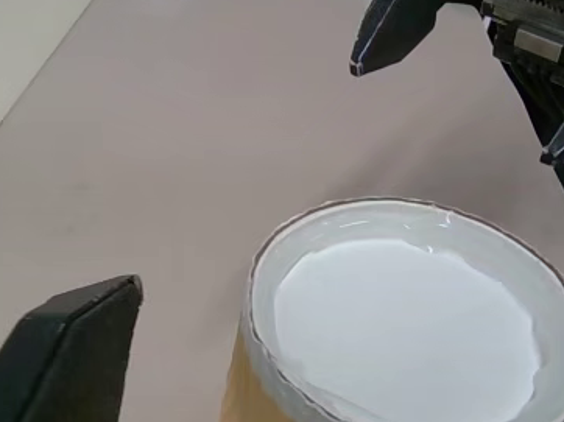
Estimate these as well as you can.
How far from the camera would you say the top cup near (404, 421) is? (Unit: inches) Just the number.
3.1
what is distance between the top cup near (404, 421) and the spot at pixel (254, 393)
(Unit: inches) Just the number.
0.9
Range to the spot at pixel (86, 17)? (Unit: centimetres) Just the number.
59.2
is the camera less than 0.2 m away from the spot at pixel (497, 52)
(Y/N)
N
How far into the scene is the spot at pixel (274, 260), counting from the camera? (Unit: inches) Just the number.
4.1
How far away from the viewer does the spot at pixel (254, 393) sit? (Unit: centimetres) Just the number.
8.9
